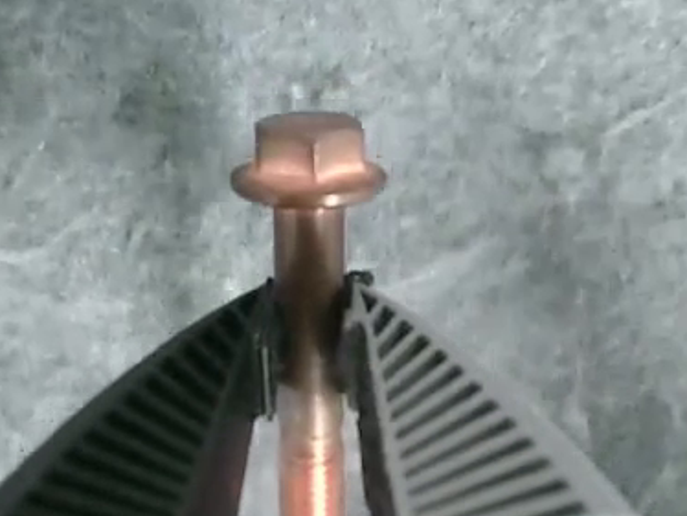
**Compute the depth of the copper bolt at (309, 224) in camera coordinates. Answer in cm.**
12.3 centimeters.

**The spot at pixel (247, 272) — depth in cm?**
16.0 centimeters.

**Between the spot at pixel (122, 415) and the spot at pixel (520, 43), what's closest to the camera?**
The spot at pixel (122, 415).

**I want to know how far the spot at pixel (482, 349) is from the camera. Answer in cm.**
16.5 centimeters.

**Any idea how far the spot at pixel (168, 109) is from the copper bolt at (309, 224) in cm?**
4.6 centimeters.

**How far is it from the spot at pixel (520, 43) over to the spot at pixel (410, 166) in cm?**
3.0 centimeters.

